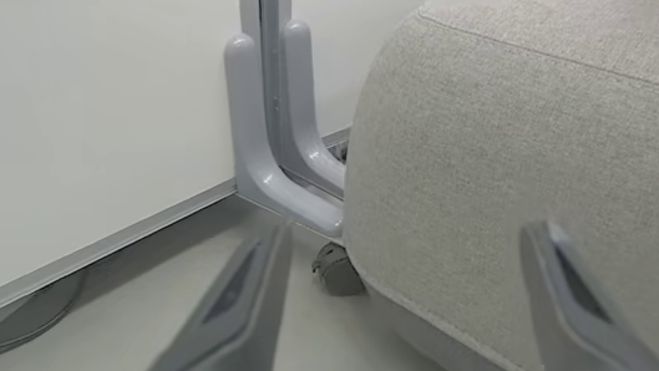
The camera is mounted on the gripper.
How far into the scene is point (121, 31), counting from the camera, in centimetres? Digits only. 56.6
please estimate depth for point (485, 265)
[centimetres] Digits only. 40.1
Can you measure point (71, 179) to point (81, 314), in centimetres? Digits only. 15.7
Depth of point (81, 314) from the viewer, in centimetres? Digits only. 66.0
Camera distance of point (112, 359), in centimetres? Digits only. 60.5
